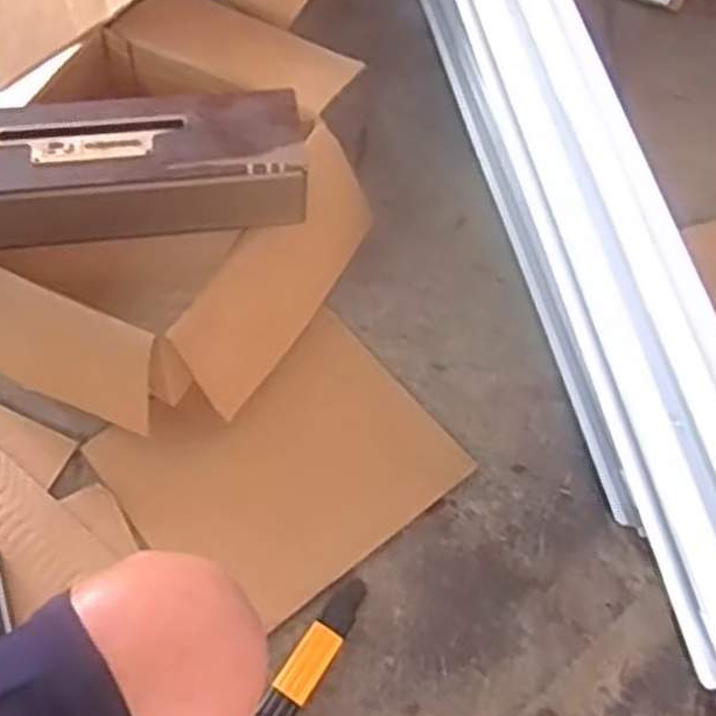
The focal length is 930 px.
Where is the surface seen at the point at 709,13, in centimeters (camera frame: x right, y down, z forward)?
(49.7, -48.8, 131.0)

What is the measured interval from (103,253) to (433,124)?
17.90 inches

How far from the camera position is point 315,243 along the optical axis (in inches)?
37.01

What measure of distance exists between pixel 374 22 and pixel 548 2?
0.30 meters

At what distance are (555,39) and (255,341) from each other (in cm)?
45.5

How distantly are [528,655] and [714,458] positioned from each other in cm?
24.7

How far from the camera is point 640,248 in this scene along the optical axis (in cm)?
84.9

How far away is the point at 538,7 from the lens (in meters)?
1.00

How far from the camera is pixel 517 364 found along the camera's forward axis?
0.99 m

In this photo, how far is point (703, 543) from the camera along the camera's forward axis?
0.71m

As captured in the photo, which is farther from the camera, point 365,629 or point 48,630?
point 365,629

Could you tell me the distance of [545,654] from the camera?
0.85 meters

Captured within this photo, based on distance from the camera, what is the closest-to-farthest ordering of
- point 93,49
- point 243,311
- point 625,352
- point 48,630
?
point 48,630
point 625,352
point 243,311
point 93,49

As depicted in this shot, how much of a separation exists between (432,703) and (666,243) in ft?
1.51

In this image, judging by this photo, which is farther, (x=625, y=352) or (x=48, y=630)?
(x=625, y=352)

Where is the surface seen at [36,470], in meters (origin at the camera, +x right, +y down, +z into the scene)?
(-0.310, 0.108, 0.887)

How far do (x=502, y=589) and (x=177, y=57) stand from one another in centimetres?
65.1

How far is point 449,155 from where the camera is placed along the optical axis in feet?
3.69

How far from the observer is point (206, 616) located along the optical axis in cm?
43.0

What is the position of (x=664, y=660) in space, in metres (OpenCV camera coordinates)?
(0.278, 0.275, 0.863)

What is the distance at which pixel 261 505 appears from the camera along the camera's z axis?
2.921ft

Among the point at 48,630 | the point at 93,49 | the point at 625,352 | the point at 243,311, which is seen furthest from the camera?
the point at 93,49

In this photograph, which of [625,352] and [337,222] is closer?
[625,352]
